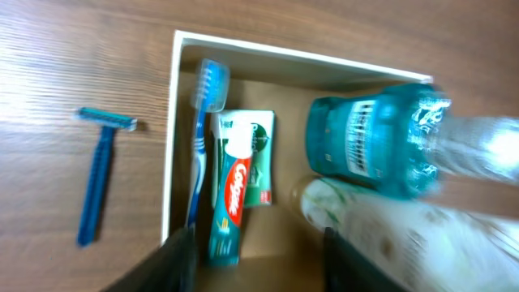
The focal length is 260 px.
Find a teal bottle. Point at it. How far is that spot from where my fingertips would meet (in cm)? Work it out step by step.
Where the fingertips would meet: at (258, 239), depth: about 9.5 cm
Teal bottle: at (368, 130), depth: about 18.7 cm
Ahead = object depth - fingertip depth = 18.7 - 9.5 = 9.2 cm
Right of the fingertips: about 7.7 cm
Down from the fingertips: about -4.5 cm
Straight-line distance = sqrt(ahead^2 + right^2 + down^2) = sqrt(9.2^2 + 7.7^2 + (-4.5)^2) = 12.8 cm
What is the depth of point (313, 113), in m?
0.269
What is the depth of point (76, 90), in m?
0.214
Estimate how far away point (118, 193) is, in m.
0.229
